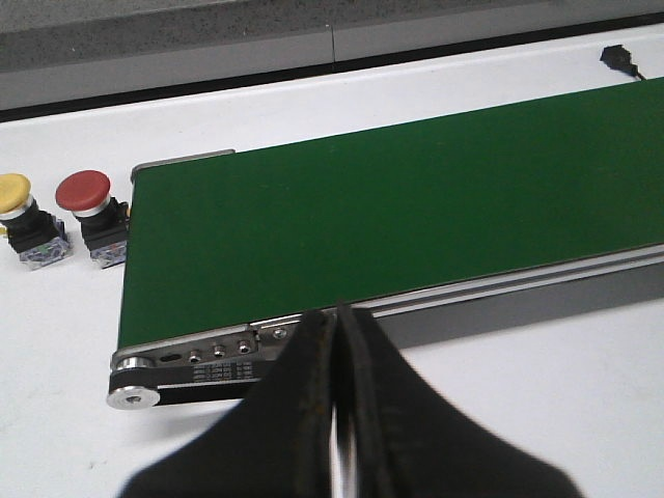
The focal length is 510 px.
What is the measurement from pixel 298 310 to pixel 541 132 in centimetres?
22.8

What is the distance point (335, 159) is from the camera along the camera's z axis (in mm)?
380

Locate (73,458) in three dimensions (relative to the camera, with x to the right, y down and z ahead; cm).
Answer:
(-16.3, 14.5, 32.2)

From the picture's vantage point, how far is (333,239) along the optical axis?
33.1 centimetres

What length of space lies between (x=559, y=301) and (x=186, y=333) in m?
0.256

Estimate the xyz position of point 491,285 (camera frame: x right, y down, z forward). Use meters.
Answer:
(0.096, 0.036, 0.309)

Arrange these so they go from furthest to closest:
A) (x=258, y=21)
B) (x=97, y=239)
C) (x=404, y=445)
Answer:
(x=258, y=21)
(x=97, y=239)
(x=404, y=445)

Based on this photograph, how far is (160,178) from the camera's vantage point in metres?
0.378

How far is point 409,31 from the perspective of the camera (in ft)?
1.813

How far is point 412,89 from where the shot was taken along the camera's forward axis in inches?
21.21

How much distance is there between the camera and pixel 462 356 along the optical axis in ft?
1.136

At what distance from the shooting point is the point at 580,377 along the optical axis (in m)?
0.331

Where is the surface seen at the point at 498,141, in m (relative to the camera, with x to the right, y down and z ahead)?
(0.123, -0.063, 0.379)

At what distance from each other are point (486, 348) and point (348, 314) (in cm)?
26.5

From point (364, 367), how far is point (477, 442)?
0.026 m

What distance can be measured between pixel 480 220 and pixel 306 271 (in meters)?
0.118

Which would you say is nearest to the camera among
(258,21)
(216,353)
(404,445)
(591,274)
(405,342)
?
(404,445)

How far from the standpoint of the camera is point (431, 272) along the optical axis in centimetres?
31.0

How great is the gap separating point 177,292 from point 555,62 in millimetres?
463

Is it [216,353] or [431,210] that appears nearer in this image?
[216,353]

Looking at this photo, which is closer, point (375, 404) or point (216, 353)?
point (375, 404)

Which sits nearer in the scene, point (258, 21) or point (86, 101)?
point (258, 21)

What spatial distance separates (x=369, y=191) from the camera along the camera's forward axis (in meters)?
0.357
